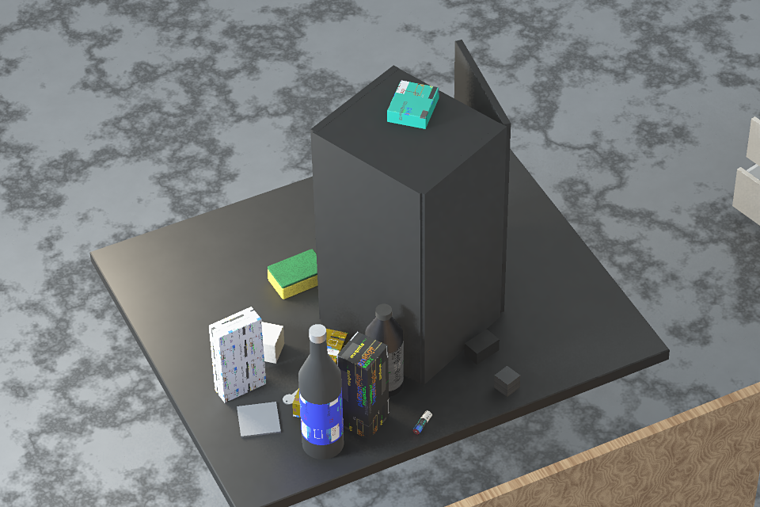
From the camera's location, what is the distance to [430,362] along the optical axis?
4.25 metres

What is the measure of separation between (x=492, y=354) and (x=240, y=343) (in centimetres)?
49.3

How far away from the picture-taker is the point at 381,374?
410.6 centimetres

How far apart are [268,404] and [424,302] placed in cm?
36.6

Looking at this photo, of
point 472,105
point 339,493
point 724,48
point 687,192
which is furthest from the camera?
point 724,48

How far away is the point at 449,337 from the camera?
13.978ft

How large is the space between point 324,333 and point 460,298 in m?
0.36

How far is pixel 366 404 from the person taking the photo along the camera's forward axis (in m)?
4.11

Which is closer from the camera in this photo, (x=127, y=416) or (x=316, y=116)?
(x=127, y=416)

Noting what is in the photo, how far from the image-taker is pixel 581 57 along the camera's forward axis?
596.1 cm

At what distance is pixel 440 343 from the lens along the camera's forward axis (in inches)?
167.03

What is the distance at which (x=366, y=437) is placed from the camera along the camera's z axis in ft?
13.70

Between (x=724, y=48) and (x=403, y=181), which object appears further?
(x=724, y=48)

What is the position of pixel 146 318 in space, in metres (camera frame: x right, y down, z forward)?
(-0.449, 0.126, 4.400)

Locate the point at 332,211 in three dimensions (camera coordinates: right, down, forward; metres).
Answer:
(-0.085, -0.075, 4.143)

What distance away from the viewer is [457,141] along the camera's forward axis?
4.02 m

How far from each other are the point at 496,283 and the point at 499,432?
821 mm

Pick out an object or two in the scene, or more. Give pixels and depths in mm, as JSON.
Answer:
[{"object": "tile", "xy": [258, 419], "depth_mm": 4210}, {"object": "box", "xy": [364, 384], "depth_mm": 4074}]
